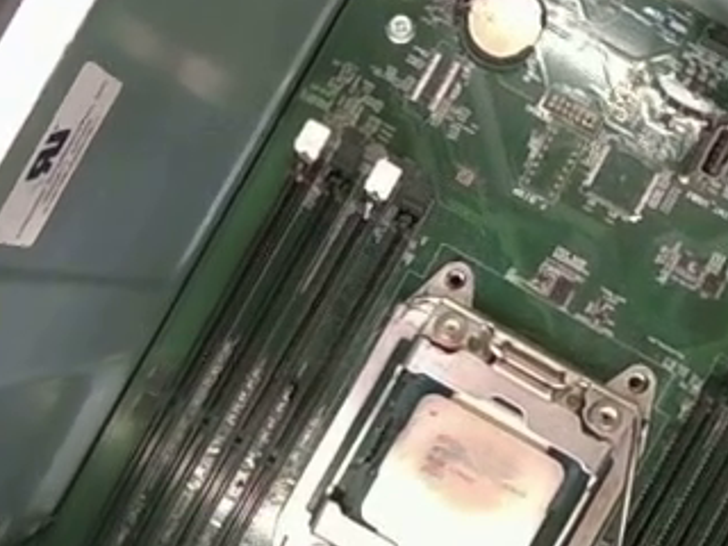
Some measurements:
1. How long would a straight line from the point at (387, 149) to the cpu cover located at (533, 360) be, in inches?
Looks like 2.7in.
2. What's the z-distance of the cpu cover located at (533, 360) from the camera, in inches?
It's about 9.3in away.
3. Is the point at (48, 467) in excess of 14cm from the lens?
yes
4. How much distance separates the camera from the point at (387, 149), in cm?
Close to 24.5cm.
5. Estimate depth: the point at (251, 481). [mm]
Somewhere near 240mm.
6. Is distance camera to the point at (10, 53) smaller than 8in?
yes
